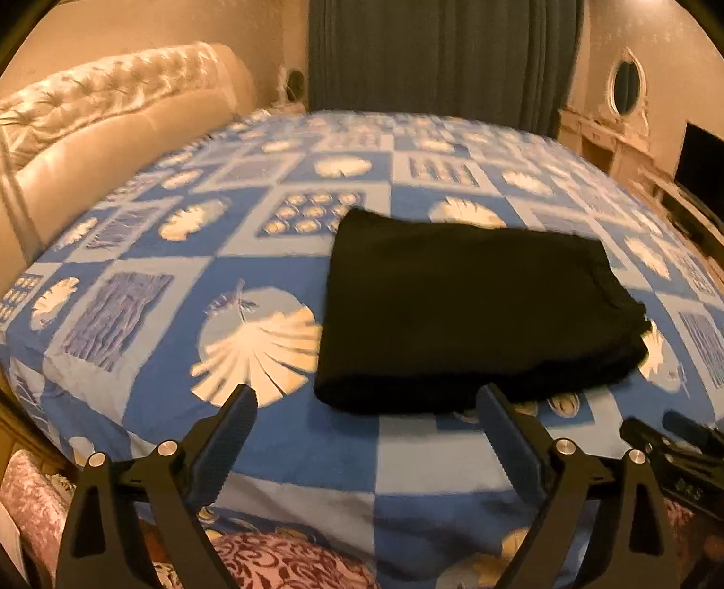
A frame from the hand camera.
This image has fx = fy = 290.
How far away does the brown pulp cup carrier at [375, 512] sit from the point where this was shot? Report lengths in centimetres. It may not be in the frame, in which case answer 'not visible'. not visible
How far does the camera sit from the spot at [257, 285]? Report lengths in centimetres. Roughly 30.2 cm
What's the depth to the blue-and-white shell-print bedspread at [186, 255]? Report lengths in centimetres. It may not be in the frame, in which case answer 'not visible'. Roughly 35.7 cm
